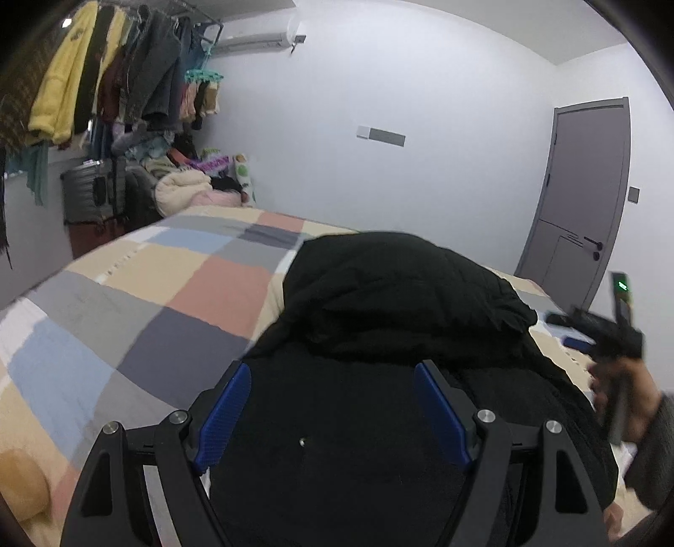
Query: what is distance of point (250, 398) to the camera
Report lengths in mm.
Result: 253 mm
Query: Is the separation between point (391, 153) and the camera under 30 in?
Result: no
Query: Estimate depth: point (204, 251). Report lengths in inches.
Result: 24.7 in
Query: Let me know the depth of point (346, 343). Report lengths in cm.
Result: 32.9 cm
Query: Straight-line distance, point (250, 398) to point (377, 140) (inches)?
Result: 73.6 in
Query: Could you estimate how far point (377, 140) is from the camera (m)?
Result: 1.612 m
